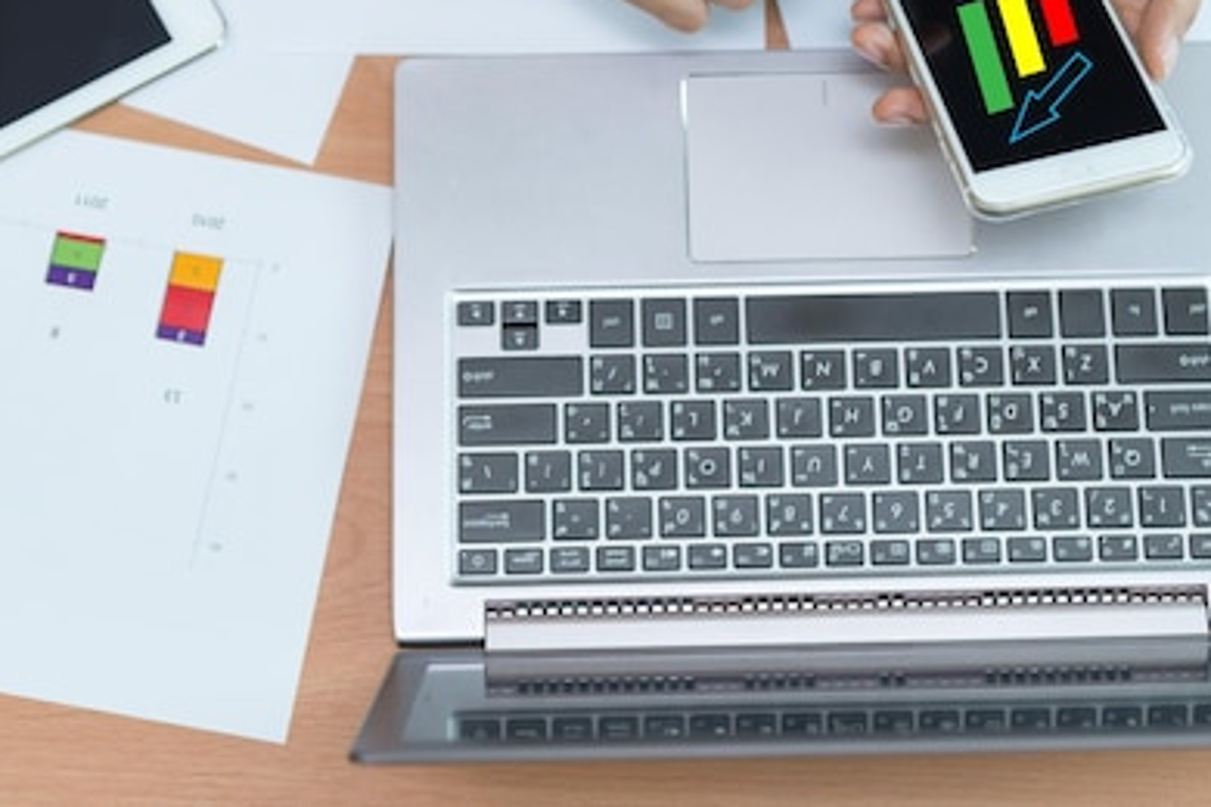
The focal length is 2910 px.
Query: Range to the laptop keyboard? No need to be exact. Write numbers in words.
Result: One hundred one centimetres
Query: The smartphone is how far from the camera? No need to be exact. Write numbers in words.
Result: One hundred one centimetres
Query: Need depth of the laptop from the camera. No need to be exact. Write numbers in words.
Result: One hundred one centimetres
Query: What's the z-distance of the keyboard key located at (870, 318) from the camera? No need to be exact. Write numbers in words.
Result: One hundred two centimetres
